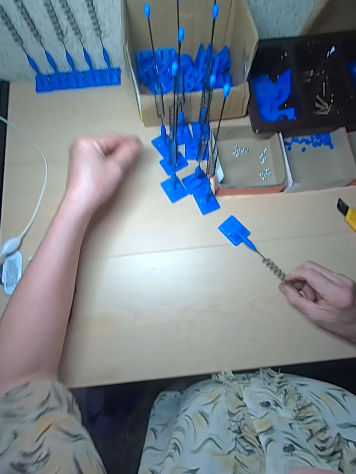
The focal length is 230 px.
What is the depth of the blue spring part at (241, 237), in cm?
38.8
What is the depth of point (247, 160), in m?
0.41
